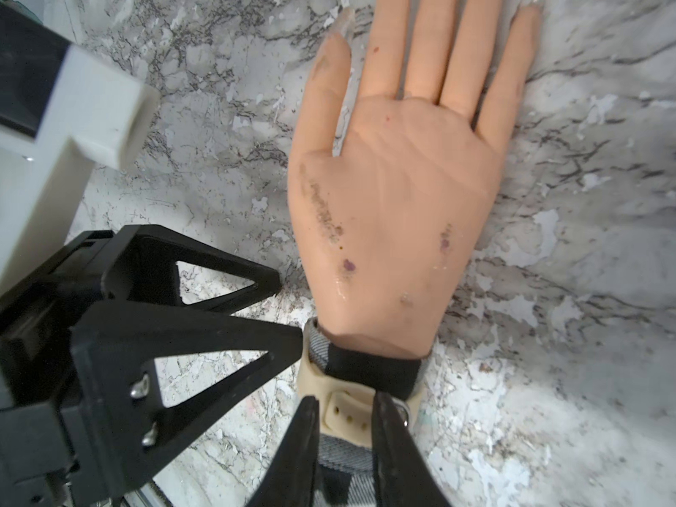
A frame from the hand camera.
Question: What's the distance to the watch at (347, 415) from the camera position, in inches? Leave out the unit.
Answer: 4.1

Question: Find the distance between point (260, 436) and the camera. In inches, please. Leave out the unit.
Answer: 8.1

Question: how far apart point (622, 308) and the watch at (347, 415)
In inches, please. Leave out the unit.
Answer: 4.3

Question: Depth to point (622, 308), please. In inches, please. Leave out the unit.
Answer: 4.2

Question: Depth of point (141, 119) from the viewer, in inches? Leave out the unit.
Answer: 3.5

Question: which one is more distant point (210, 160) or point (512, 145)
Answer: point (210, 160)

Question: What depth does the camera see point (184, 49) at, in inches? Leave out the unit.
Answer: 9.3

